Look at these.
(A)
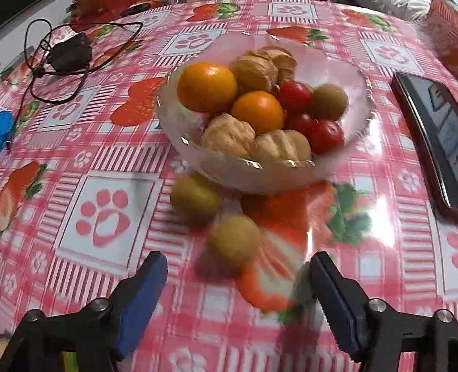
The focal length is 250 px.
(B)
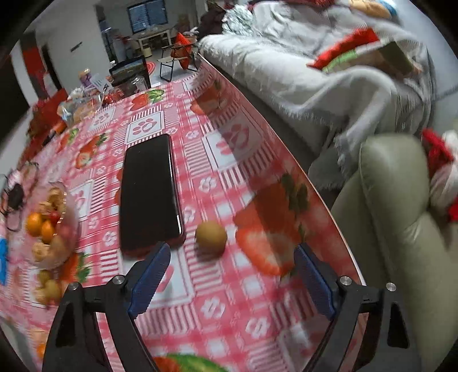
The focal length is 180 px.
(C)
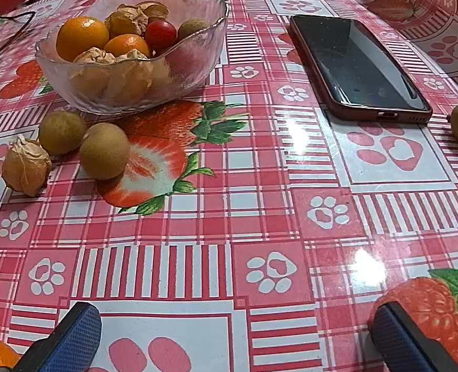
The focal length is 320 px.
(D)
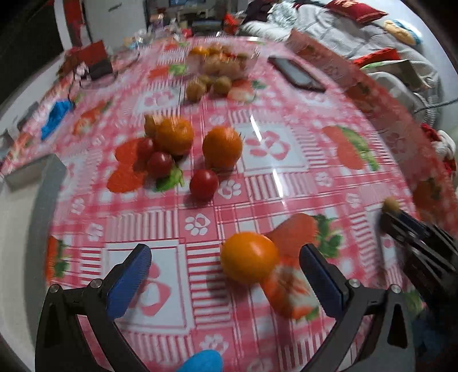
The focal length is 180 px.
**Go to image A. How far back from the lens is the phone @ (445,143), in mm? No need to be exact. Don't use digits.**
One hundred thirty-eight millimetres.

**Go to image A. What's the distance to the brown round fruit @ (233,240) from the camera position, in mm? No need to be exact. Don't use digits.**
One hundred ten millimetres.

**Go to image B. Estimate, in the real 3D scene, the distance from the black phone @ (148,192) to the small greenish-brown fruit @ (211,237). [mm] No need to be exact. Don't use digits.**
Ninety-two millimetres.

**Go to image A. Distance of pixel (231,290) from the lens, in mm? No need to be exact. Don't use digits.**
One hundred eighteen millimetres.

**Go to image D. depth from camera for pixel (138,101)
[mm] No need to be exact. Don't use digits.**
Two hundred eighteen millimetres.

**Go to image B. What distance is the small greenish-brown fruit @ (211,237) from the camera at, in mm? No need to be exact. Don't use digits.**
One hundred thirty-six millimetres.

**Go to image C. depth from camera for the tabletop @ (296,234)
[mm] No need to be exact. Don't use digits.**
One hundred thirty-one millimetres.

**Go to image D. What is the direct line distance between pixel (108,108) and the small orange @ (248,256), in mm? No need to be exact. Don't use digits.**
Two hundred ninety-three millimetres.

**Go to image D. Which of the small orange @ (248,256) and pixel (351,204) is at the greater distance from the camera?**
Pixel (351,204).

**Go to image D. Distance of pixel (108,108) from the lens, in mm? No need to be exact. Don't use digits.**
Two hundred fourteen millimetres.

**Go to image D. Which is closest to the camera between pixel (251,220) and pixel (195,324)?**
Pixel (195,324).

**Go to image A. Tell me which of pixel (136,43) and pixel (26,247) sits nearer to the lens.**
Pixel (26,247).

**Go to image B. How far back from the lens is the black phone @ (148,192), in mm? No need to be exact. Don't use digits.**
One hundred seventy-seven millimetres.

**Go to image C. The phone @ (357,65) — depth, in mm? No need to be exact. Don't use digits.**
Two hundred ten millimetres.

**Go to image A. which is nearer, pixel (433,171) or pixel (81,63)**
Pixel (433,171).

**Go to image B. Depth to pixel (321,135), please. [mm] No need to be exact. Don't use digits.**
Five hundred eighty-nine millimetres.

